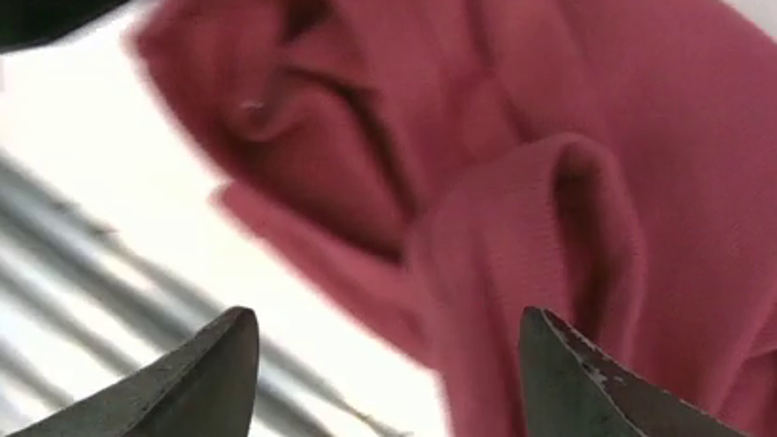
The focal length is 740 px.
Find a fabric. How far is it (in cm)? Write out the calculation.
Position in the image: (479, 112)
Endpoints: (320, 285), (756, 31)
Apparent span = √((756 - 320)² + (285 - 31)²) = 505 px
Actual span ≈ 14.2 cm
Distance from the camera = focal length × actual span / apparent span = 740 × 14.2 / 505 = 20.8 cm
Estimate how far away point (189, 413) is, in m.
0.098
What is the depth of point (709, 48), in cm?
20.2
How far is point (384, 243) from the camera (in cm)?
22.1
